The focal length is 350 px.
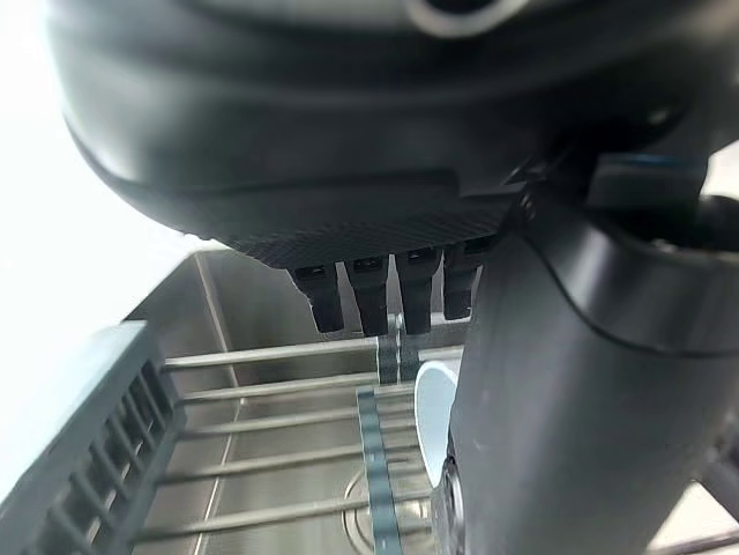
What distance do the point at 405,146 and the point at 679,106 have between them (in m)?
0.039

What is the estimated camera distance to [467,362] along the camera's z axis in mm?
67

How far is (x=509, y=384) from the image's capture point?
5.6 cm

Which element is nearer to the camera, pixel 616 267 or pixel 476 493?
pixel 616 267

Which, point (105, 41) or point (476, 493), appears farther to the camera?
point (476, 493)

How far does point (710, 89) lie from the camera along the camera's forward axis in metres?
0.048

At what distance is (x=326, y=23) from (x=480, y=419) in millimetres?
64

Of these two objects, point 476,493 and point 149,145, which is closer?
point 149,145

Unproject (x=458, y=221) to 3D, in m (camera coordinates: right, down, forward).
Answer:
(0.014, -0.014, 0.068)

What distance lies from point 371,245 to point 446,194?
0.022m

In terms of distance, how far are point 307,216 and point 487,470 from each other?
57mm

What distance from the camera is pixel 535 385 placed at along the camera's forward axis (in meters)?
0.052

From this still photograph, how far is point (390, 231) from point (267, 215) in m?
0.024

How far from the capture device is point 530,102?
49mm

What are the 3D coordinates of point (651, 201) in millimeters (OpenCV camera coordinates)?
(35, -12, 45)

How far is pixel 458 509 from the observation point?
0.252 feet

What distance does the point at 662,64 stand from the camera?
4.6 centimetres

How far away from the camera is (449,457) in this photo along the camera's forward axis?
0.264 feet

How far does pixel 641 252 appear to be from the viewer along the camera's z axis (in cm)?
4.0

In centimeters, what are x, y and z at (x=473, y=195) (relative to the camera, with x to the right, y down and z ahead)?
(1.5, -1.7, 6.1)

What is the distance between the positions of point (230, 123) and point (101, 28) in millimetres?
16
